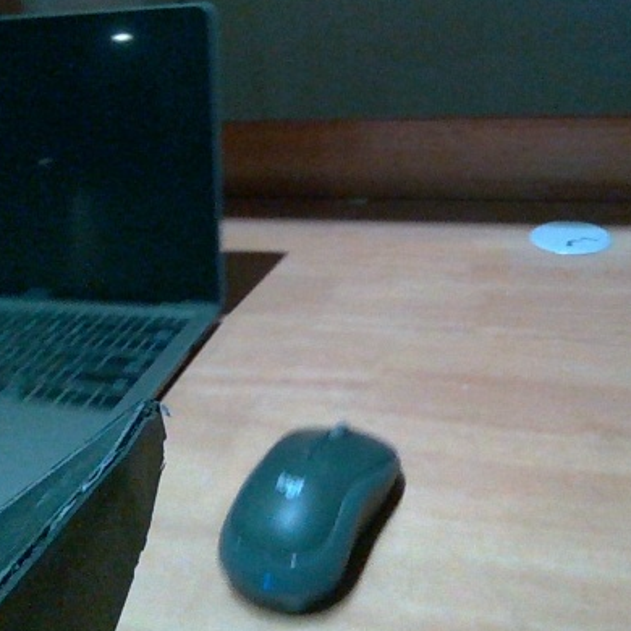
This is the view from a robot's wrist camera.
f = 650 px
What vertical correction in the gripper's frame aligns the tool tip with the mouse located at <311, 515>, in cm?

13 centimetres down

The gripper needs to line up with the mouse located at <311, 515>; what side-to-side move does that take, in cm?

3 centimetres left

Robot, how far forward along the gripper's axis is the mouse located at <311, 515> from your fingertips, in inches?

4 inches

